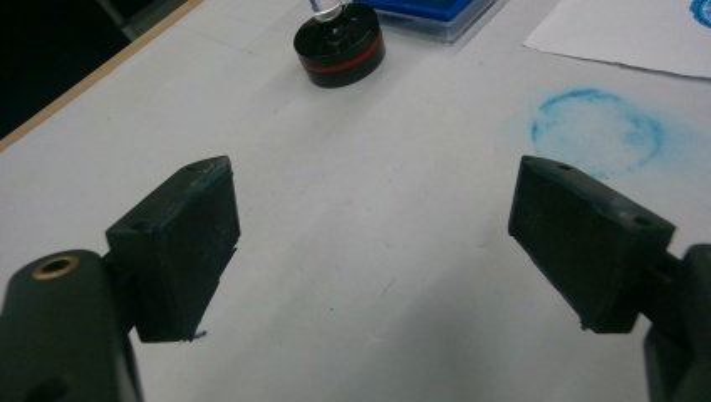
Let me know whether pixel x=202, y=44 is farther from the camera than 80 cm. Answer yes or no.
no
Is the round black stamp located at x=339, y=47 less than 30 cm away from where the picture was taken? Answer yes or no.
yes
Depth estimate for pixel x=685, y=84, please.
~14.8 cm
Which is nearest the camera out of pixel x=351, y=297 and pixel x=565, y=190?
pixel x=565, y=190
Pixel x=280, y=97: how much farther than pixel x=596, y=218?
~16.0 cm
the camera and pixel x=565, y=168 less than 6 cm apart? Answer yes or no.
no
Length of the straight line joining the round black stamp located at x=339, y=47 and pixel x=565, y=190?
~15.8 cm
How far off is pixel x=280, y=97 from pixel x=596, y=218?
~20.1 cm
